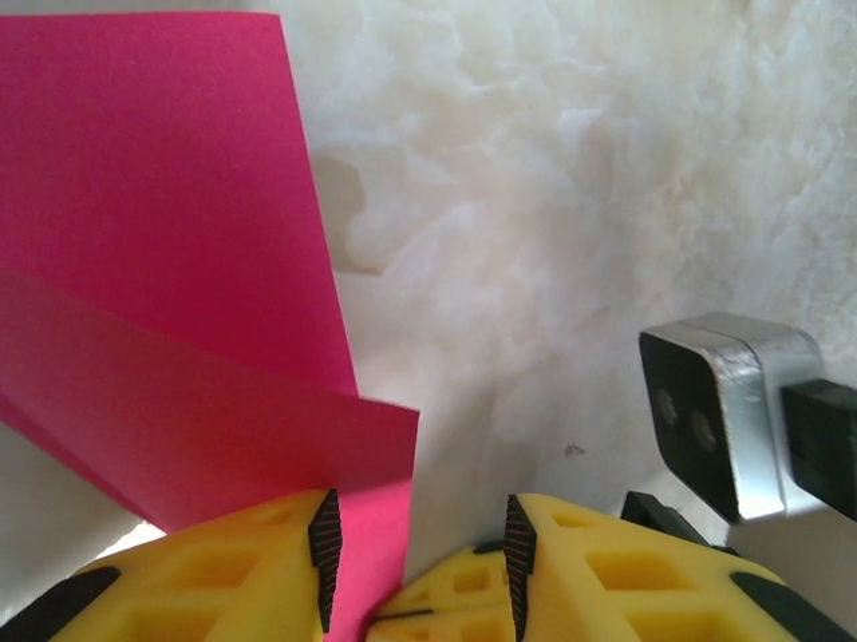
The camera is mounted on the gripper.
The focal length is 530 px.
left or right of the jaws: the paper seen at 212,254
Left
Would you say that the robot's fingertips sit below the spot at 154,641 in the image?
No
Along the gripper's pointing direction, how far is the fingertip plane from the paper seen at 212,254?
Around 2.2 cm
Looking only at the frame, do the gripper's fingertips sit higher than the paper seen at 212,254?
No
